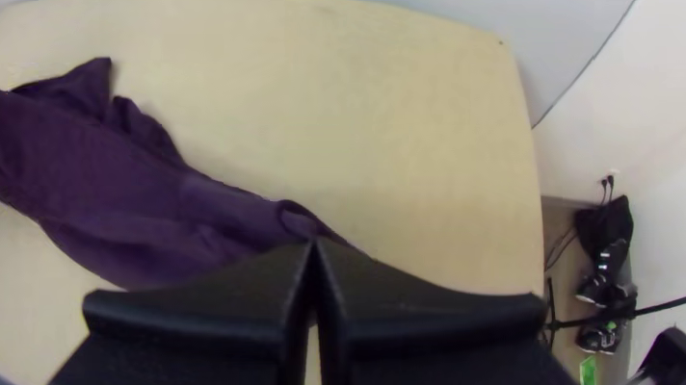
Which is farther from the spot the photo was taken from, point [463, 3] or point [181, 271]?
Point [463, 3]
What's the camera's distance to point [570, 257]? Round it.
Roughly 125cm
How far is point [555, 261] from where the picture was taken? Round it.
Roughly 124cm
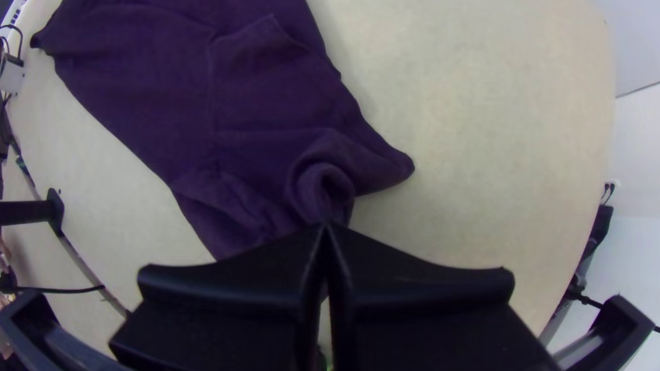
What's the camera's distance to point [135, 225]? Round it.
Roughly 21cm
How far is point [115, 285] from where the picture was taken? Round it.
Roughly 21cm
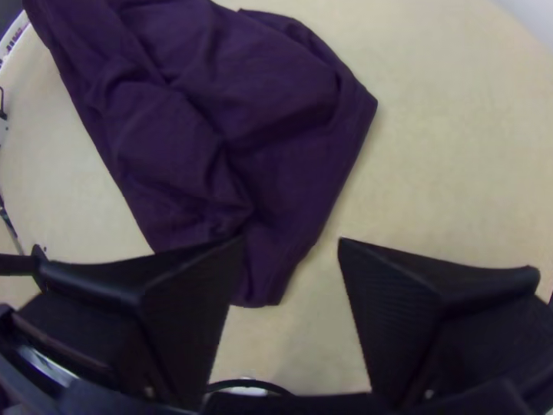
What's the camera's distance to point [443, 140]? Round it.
Roughly 22cm
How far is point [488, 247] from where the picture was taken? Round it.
Roughly 20cm
